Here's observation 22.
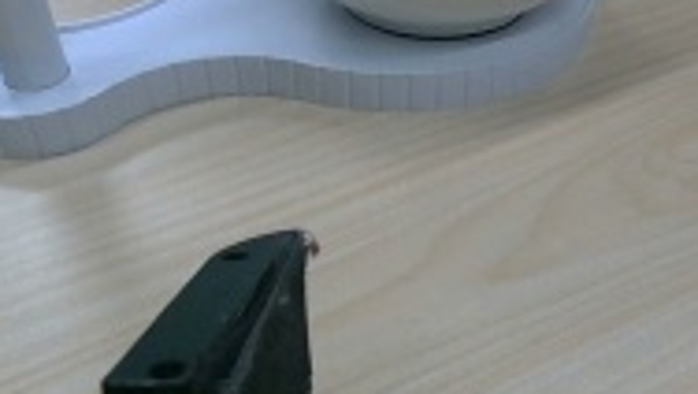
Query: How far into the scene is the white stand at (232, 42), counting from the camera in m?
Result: 0.297 m
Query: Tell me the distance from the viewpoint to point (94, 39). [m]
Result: 0.303 m
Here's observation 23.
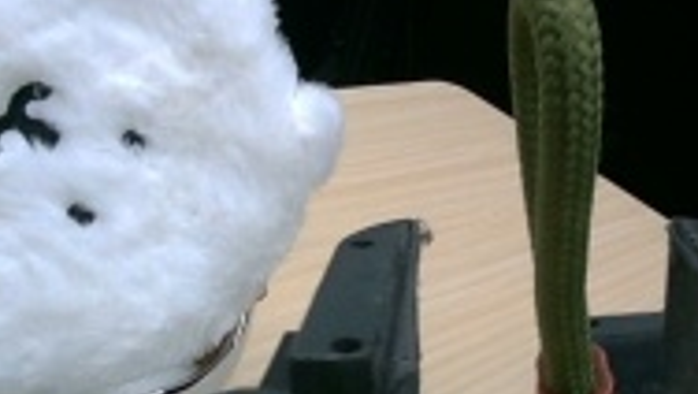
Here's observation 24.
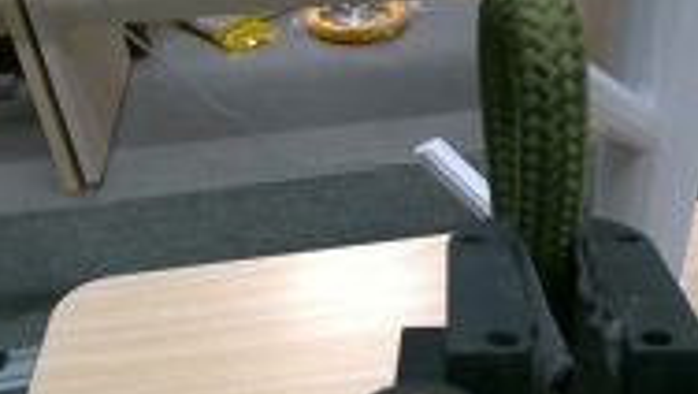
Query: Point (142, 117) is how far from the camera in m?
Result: 1.957 m
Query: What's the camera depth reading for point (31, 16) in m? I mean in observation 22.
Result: 0.267 m
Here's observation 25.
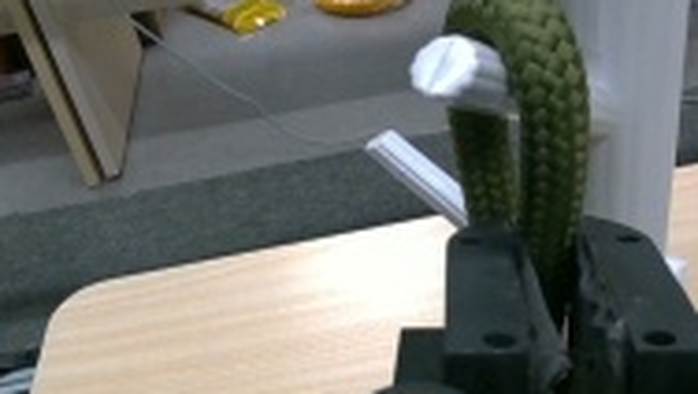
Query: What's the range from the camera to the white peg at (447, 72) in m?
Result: 0.092 m
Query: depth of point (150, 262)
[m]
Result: 1.492 m
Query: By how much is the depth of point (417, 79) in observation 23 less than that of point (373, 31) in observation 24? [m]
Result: 0.704 m
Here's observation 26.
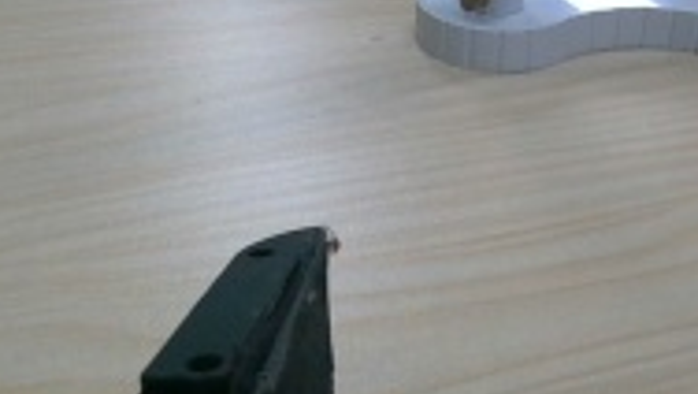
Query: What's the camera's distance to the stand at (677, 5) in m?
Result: 0.282 m
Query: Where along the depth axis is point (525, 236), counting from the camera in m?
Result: 0.200 m
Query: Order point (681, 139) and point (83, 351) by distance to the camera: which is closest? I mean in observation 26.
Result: Point (83, 351)
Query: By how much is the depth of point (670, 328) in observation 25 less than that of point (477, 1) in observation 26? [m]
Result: 0.202 m
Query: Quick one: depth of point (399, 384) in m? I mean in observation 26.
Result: 0.162 m
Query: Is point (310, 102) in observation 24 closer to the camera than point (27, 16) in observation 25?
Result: No
